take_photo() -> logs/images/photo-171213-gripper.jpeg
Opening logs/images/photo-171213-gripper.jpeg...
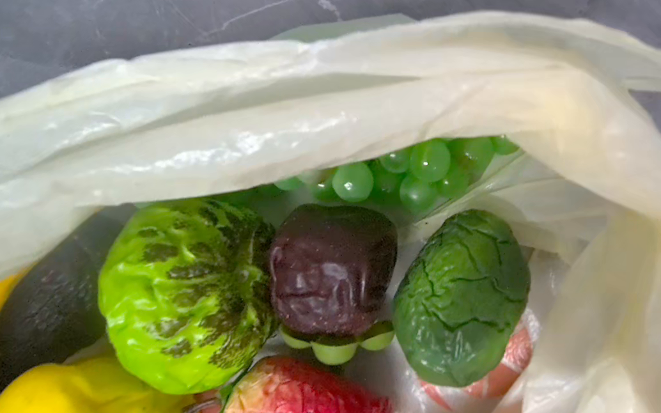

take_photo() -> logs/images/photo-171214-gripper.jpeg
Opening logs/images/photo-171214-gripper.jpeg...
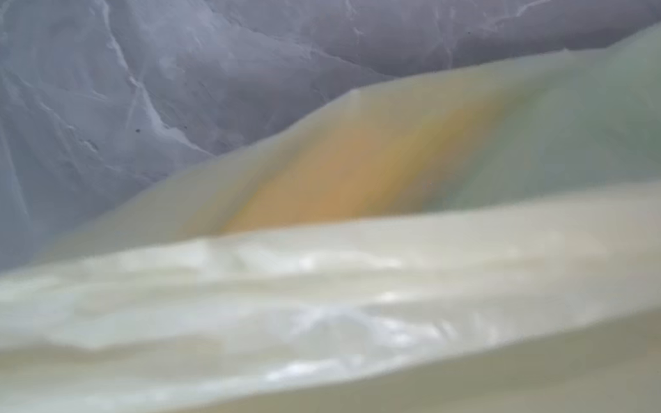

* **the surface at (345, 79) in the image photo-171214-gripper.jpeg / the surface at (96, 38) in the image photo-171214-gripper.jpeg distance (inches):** 5
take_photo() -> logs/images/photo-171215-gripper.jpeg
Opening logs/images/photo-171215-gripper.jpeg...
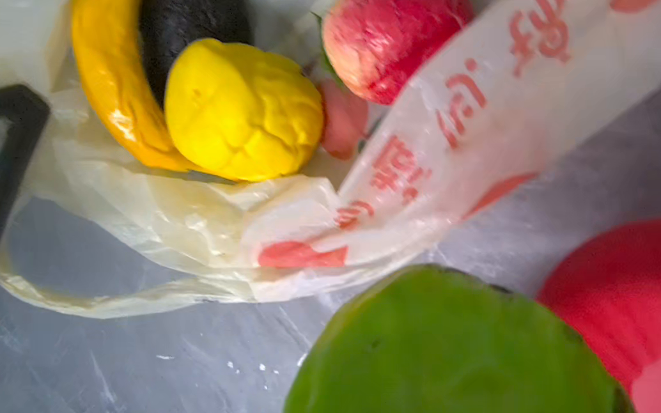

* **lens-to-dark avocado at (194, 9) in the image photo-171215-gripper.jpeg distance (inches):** 10
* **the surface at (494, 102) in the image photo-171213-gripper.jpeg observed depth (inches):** 4
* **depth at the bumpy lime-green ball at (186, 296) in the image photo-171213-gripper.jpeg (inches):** 7
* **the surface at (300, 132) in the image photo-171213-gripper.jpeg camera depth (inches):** 5
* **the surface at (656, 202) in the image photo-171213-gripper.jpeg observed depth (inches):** 4
